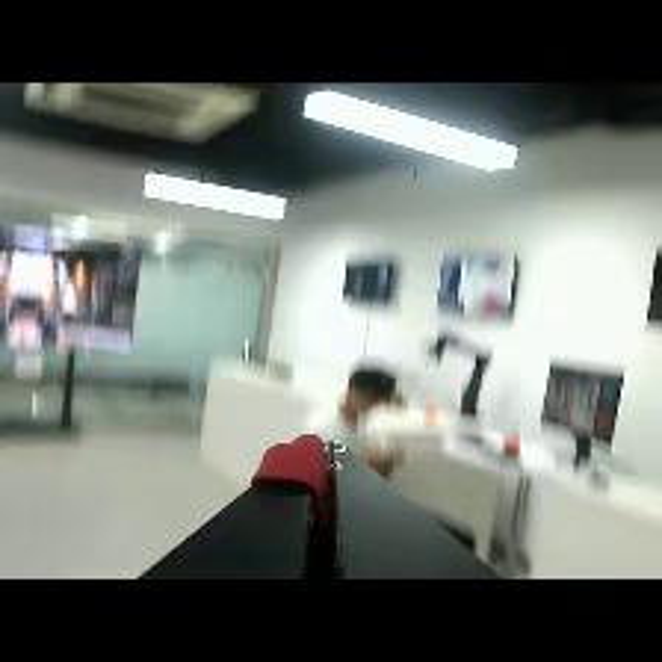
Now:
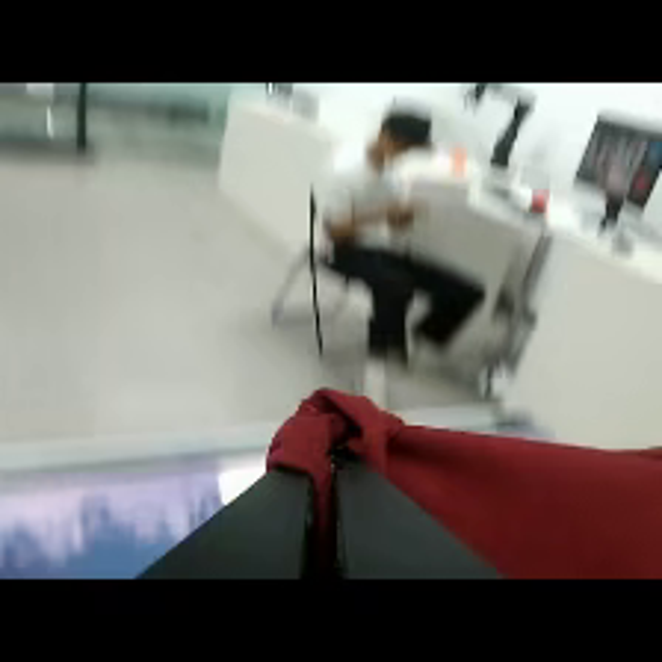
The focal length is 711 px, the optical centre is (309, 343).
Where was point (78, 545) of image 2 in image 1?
out of view
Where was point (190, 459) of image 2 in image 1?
out of view
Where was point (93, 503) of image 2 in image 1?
out of view
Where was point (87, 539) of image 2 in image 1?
out of view
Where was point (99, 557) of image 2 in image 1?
out of view
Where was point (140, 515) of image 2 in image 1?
out of view
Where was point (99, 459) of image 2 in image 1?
out of view
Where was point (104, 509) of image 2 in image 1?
out of view
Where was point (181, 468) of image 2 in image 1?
out of view
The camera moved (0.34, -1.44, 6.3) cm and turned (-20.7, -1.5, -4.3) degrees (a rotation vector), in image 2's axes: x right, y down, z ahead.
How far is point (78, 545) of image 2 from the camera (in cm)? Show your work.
Same point in image 1: out of view, so can't triangulate
Depth by eye: about 90.6 cm
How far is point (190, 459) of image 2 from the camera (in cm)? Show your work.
Same point in image 1: out of view, so can't triangulate
Depth by eye: about 111.4 cm
